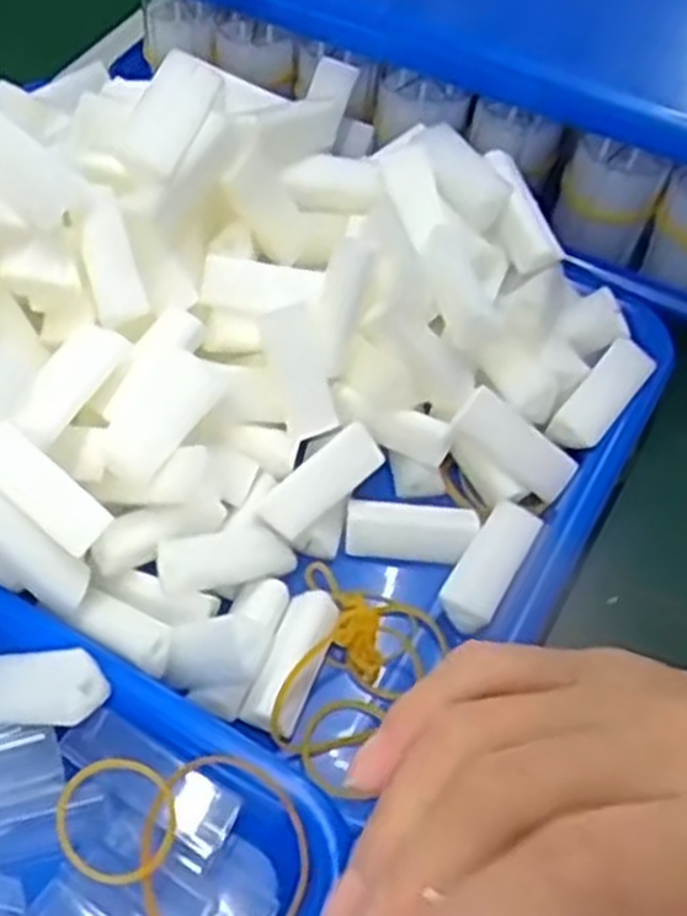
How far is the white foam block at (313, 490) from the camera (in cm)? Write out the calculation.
Edges: (268, 526), (372, 436)
Physical span ≈ 4.8 cm
Span in the image = √((372 - 268)² + (526 - 436)²) = 138 px
Focal length ≈ 970 px
Distance = focal length · physical span / span in the image = 970 · 4.8 / 138 = 33.7 cm
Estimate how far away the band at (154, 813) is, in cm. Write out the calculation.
Edges: (116, 758), (116, 886)
Physical span ≈ 3.5 cm
Span in the image = 886 - 758 = 128 px
Distance = focal length · physical span / span in the image = 970 · 3.5 / 128 = 26.5 cm
